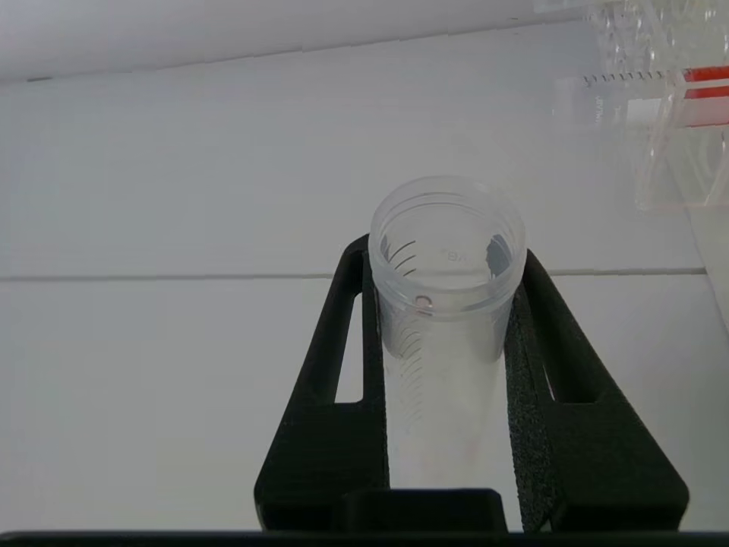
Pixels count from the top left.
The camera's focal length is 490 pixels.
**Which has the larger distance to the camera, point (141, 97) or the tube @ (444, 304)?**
Point (141, 97).

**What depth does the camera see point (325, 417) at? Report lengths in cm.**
Around 7.8 centimeters.

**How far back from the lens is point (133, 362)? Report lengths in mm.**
Around 406 millimeters.

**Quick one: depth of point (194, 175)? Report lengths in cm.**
Around 52.0 centimeters.

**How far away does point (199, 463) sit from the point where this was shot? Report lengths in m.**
Around 0.349 meters.

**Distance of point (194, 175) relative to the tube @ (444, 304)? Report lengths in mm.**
Around 473 millimeters.

